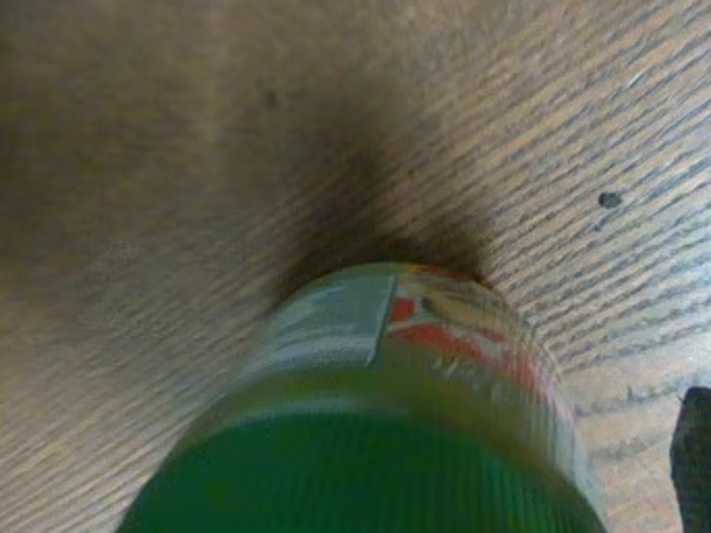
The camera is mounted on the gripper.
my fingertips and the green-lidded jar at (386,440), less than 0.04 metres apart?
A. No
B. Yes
B
